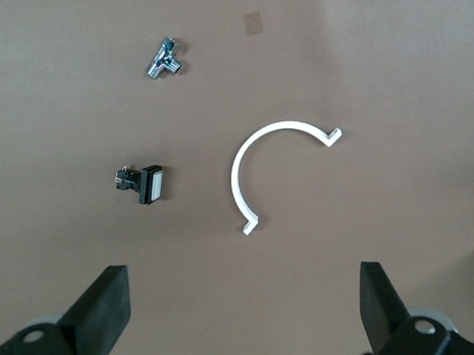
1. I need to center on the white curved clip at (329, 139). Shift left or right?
right
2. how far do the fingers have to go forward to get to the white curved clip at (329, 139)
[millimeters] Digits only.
380
